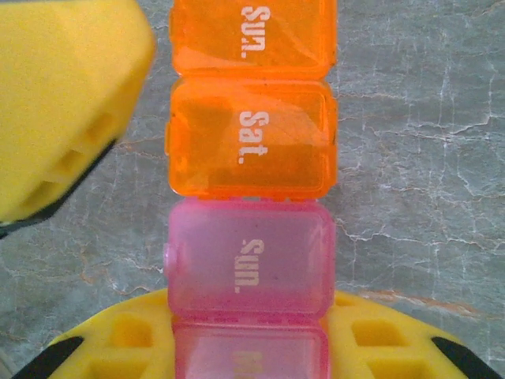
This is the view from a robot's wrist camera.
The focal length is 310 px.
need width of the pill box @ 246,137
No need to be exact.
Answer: 3 centimeters.
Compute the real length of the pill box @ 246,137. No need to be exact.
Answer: 4 centimeters.
